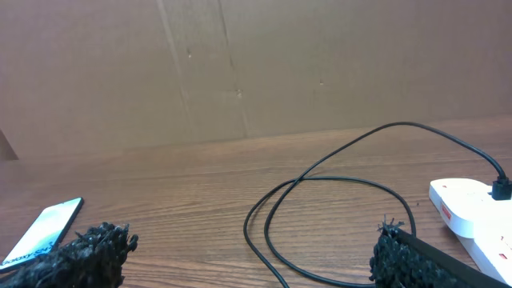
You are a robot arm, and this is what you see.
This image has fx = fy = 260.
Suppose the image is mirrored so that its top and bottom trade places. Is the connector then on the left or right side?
right

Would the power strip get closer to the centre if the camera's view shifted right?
yes

